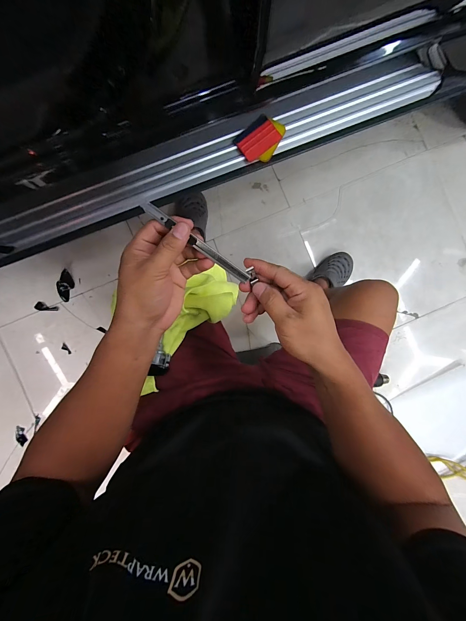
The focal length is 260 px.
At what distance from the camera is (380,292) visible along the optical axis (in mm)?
517

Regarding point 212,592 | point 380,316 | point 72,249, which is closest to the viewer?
point 212,592

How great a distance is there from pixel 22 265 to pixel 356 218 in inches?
48.08

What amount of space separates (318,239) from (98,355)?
91.6cm

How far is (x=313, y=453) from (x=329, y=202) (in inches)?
36.38

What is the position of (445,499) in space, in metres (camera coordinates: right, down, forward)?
(0.236, 0.210, 0.285)

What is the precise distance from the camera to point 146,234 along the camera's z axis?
27.2cm

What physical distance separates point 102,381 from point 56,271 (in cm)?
90.8

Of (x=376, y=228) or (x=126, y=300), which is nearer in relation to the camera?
(x=126, y=300)

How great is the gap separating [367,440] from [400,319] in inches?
34.18

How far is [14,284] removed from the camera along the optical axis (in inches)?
35.97

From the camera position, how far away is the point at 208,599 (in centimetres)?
24.0

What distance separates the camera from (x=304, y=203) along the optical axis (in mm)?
976

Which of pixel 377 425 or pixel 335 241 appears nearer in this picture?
pixel 377 425

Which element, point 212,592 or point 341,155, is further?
point 341,155

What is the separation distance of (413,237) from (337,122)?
600mm

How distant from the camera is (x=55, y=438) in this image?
10.91 inches

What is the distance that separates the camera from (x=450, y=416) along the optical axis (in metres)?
0.998

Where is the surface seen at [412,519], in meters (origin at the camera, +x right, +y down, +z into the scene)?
(0.181, 0.211, 0.259)

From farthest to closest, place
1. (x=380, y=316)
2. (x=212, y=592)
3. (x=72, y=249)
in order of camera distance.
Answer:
1. (x=72, y=249)
2. (x=380, y=316)
3. (x=212, y=592)

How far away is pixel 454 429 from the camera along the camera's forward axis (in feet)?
3.272

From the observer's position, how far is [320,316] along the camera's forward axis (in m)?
0.261

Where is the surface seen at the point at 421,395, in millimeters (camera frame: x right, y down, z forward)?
(731, 330, 994)
